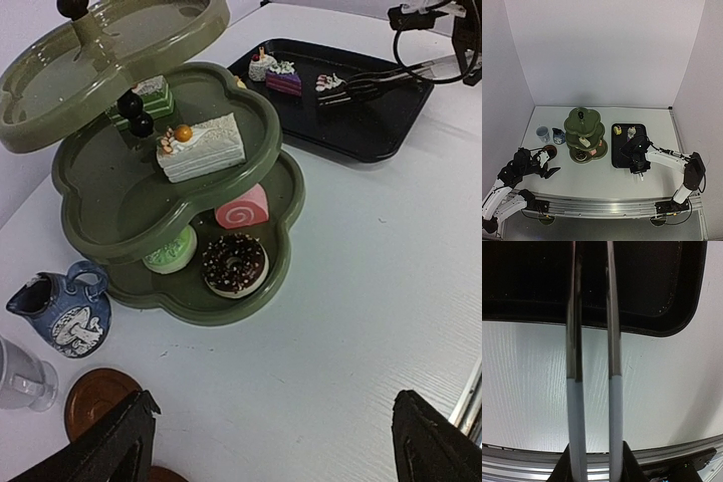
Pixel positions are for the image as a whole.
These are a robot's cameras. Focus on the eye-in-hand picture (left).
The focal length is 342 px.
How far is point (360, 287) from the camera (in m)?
0.338
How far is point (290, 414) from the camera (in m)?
0.283
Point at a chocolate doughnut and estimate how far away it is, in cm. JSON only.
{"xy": [233, 265], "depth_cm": 33.7}
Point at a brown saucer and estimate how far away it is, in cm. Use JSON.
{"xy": [99, 396], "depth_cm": 30.3}
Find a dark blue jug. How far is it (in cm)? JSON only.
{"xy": [59, 306], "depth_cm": 29.6}
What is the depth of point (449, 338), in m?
0.295
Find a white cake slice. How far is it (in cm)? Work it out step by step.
Location: (200, 147)
Edges: (158, 161), (241, 136)
Size in pixels = sqrt((241 - 158)**2 + (161 - 136)**2) = 87 px
Physical size ~ 6.6 cm
Distance = focal length * physical size / size in pixels = 342 * 6.6 / 87 = 25.9 cm
